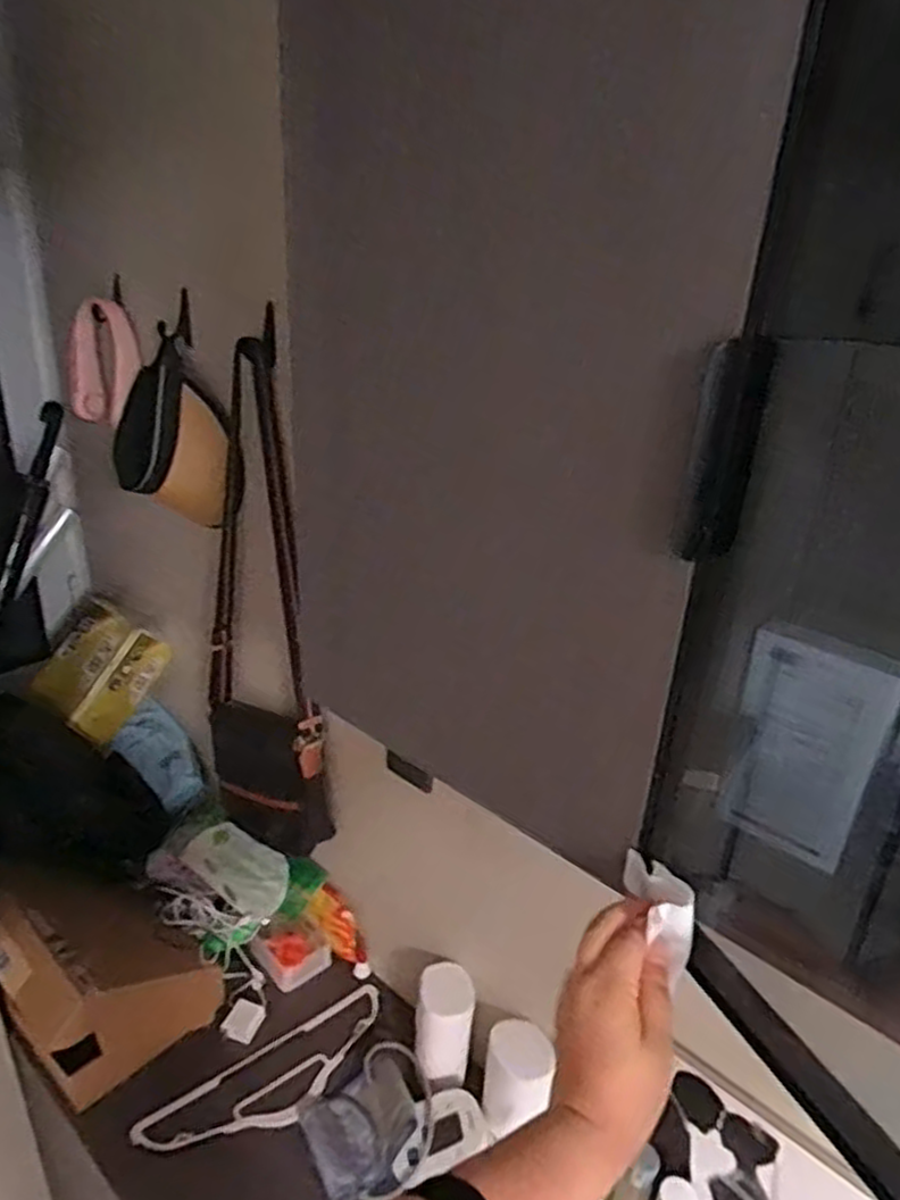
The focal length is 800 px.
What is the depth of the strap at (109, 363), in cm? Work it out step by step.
Edges: (110, 299), (99, 423)
Real size ≈ 19.9 cm
Size in pixels = √((110 − 99)² + (423 − 299)²) = 124 px
Depth = focal length × real size / size in pixels = 800 × 19.9 / 124 = 128.4 cm
